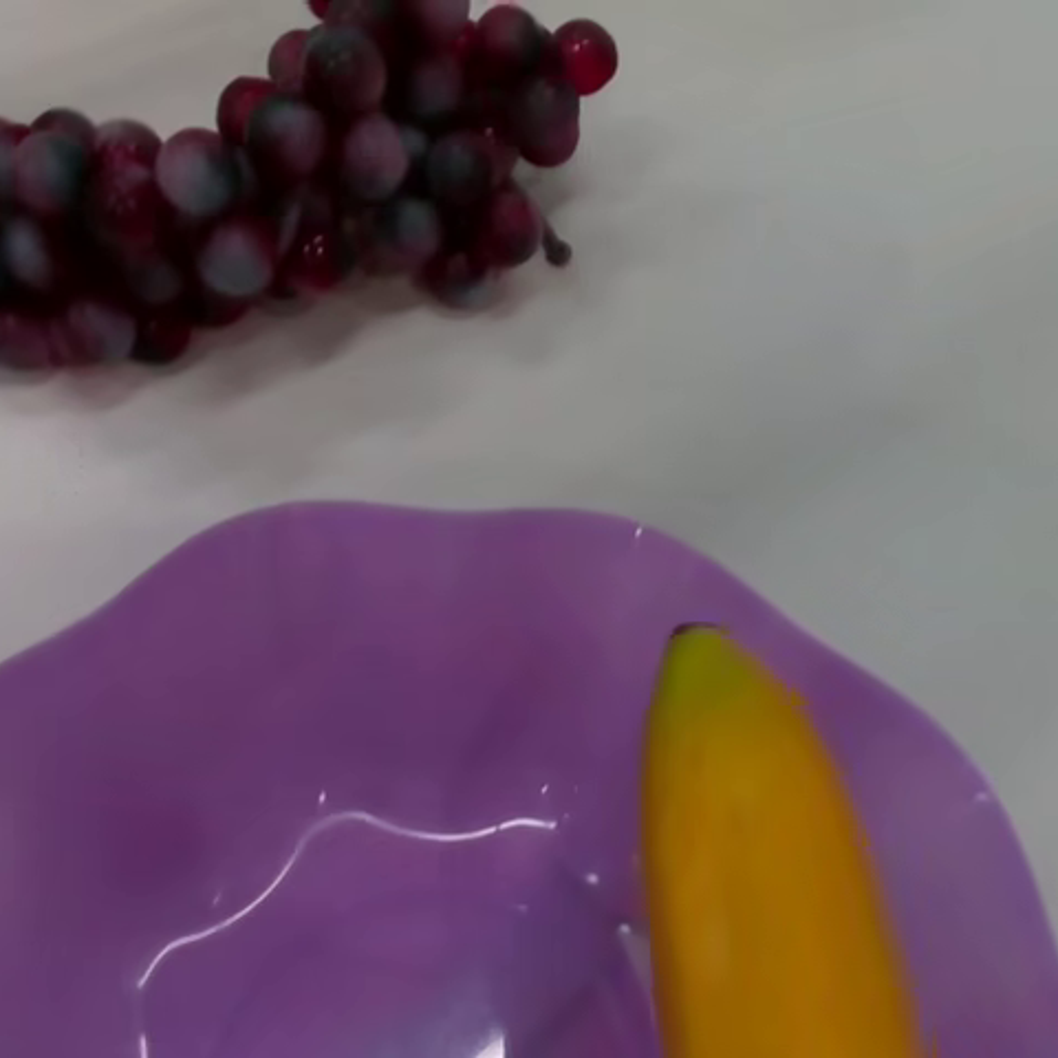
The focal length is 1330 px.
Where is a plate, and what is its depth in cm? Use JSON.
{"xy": [300, 805], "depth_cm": 26.5}
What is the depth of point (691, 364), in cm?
34.6
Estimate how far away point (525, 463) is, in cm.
32.4
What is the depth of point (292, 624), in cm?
25.2
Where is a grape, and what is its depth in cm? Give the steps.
Pixel: (373, 153)
Endpoints: (374, 115), (374, 199)
Span in the image = 199 - 115 = 84 px
Actual span ~ 1.8 cm
Distance = focal length * actual span / span in the image = 1330 * 1.8 / 84 = 28.5 cm
